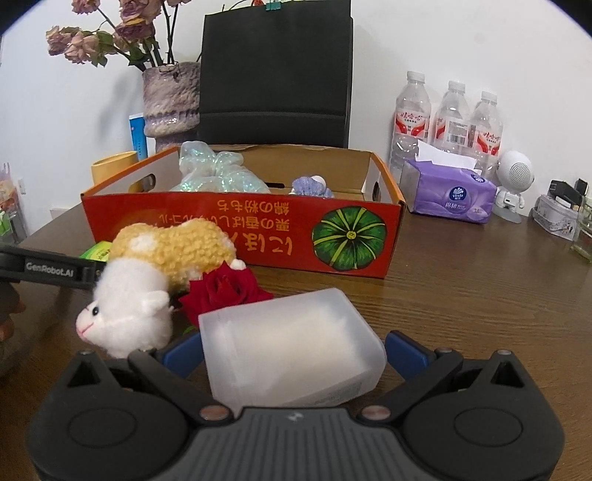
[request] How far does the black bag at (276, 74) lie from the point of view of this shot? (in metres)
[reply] 0.350
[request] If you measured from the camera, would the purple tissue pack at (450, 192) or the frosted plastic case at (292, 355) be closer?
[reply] frosted plastic case
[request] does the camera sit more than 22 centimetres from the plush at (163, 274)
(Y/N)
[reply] N
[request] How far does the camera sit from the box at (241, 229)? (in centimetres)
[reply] 22.8
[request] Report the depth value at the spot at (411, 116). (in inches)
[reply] 15.2
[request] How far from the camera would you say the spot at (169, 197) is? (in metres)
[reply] 0.216
